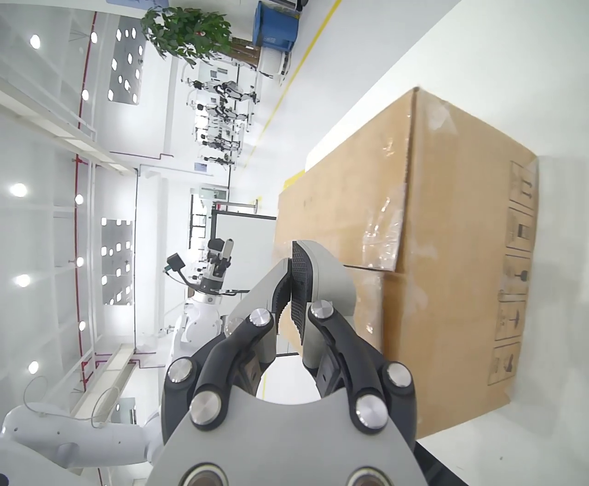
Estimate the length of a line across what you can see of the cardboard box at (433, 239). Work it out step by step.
Actual size ≈ 24.4 cm
Edge pixels: (353, 135), (519, 351)
Size in pixels = √((519 - 353)² + (351 - 135)²) = 272 px
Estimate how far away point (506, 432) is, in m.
0.202
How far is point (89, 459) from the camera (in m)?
0.422
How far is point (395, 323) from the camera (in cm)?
14.7
